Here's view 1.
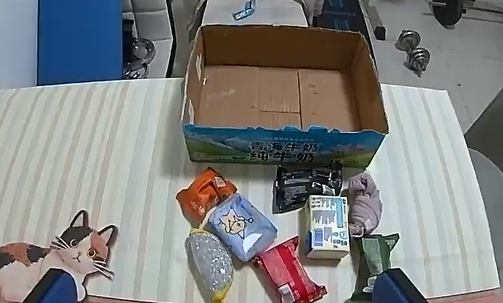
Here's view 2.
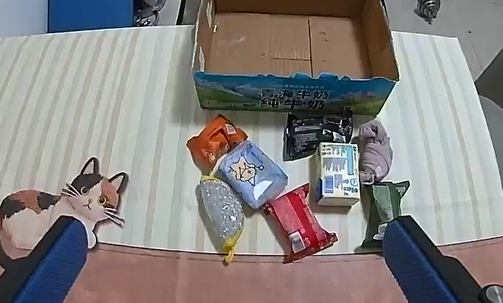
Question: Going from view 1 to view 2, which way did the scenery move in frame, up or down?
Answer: Up

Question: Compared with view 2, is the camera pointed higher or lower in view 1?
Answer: Higher

